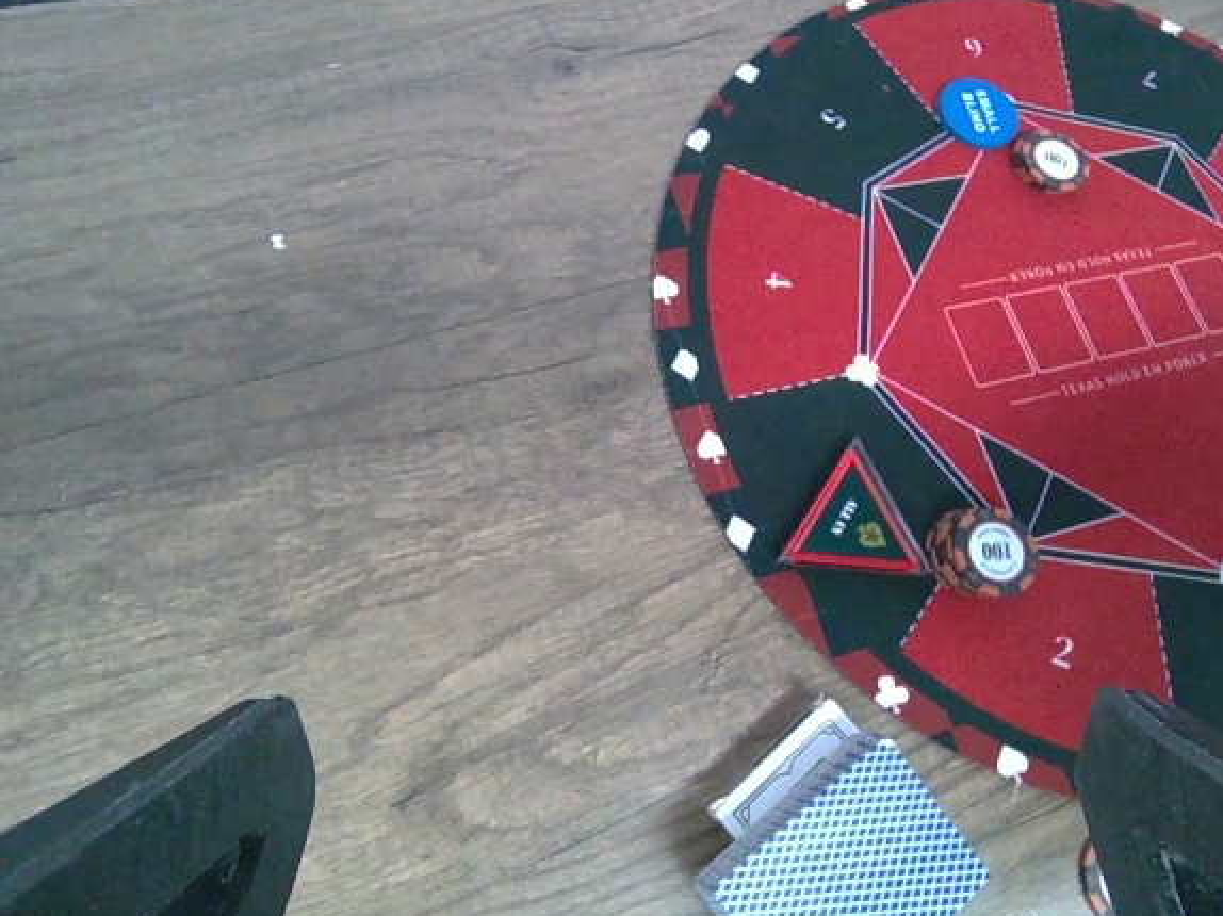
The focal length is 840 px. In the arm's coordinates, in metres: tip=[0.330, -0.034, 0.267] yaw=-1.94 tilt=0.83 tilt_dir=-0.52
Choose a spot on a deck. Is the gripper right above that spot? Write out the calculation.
Deck: at (853, 859)
Where the gripper would land: (597, 764)
Error right in the picture ≈ 0.091 m
Error up in the picture ≈ -0.033 m
Picture right, in the arm's axes = (cos(yaw), sin(yaw)) = (cos(-1.94), sin(-1.94)) = (-0.361, -0.933)
Picture up, in the arm's axes = (-sin(yaw), cos(yaw)) = (0.933, -0.361)
Move = error right × picture right + error up × picture up = 0.091 × (-0.361, -0.933) + (-0.033) × (0.933, -0.361) = (-0.064, -0.073) m
Target = tip + move = (0.330, -0.034) + (-0.064, -0.073) = (0.266, -0.107) m
Distance to move = √((-0.064)² + (-0.073)²) = 0.097 m
Lined up (within 0.02 m)? 0.097 ≥ 0.02, so no
